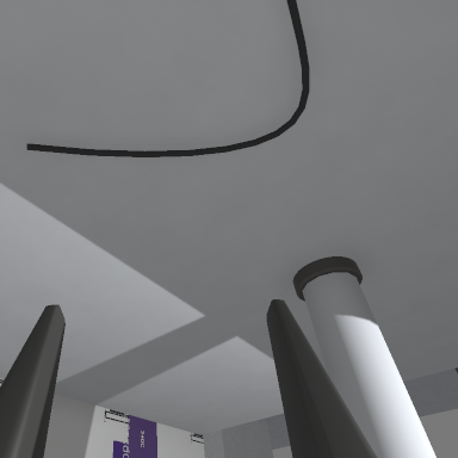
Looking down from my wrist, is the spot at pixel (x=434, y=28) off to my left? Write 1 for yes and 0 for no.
0
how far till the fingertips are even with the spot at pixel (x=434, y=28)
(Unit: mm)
232 mm from the fingertips.
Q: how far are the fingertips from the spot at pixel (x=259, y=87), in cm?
24.6 cm away.
